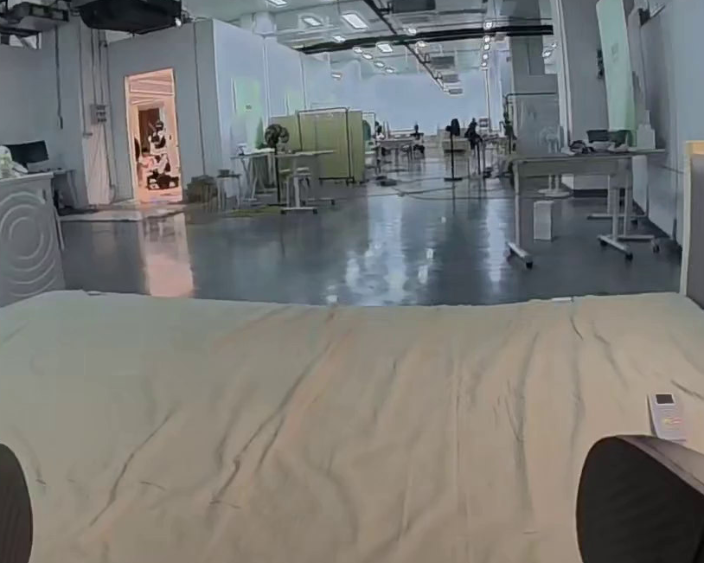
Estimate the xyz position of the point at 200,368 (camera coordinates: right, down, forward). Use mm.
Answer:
(-303, 183, 957)

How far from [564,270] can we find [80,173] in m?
7.314

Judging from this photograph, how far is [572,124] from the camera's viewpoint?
216.64 inches

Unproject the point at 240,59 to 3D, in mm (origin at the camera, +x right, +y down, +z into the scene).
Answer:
(-1769, -3533, 7133)

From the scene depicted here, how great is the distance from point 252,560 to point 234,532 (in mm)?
51

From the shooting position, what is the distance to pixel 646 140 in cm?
325.5

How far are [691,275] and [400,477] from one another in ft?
3.038

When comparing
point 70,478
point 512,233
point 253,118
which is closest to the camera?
point 70,478

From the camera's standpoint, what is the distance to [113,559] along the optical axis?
46.6 centimetres

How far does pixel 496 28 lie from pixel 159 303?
7243mm

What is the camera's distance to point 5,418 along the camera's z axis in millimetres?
721

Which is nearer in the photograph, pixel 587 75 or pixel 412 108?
pixel 587 75

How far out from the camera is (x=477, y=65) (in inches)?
274.52

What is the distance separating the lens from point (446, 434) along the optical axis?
71.2 centimetres

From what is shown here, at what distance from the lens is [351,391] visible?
2.805 ft

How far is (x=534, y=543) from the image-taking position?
48.7 cm

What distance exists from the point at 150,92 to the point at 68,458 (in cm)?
798.8

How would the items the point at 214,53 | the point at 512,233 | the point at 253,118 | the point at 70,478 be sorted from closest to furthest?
1. the point at 70,478
2. the point at 512,233
3. the point at 214,53
4. the point at 253,118

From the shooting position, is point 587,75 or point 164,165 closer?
point 587,75

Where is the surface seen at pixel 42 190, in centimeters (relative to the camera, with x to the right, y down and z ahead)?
(-197.1, -53.1, 267.8)

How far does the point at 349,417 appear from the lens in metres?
0.776

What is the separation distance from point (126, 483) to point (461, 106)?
7.442 m

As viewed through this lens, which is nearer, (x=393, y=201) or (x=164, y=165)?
(x=393, y=201)
